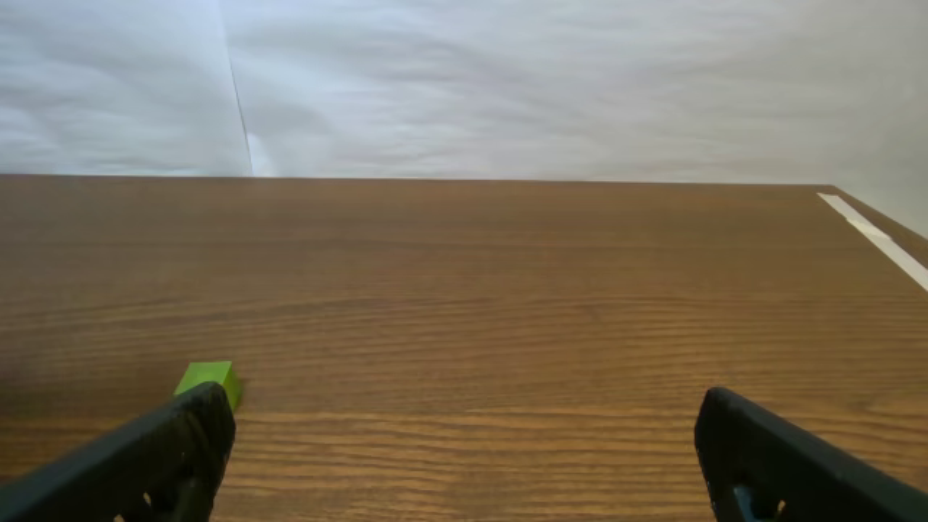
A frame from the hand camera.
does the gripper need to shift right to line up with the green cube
No.
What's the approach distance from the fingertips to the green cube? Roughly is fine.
~16 centimetres.
